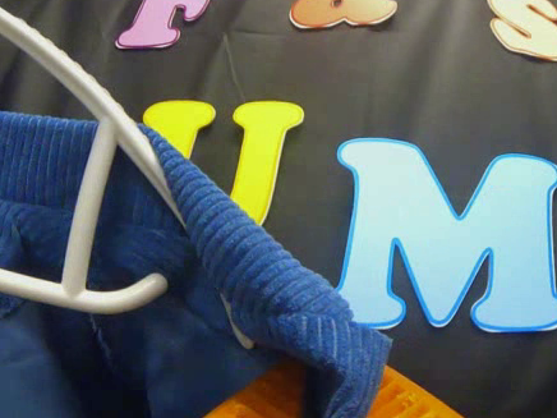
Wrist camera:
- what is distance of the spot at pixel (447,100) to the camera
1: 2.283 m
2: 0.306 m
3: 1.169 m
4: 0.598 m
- 4
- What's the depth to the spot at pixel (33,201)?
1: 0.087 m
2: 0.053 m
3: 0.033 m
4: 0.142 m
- 4
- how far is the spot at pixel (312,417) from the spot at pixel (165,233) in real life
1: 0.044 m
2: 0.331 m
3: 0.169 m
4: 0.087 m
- 4
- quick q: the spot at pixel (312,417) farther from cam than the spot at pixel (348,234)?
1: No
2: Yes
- 1
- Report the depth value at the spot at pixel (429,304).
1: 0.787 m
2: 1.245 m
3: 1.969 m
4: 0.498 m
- 4
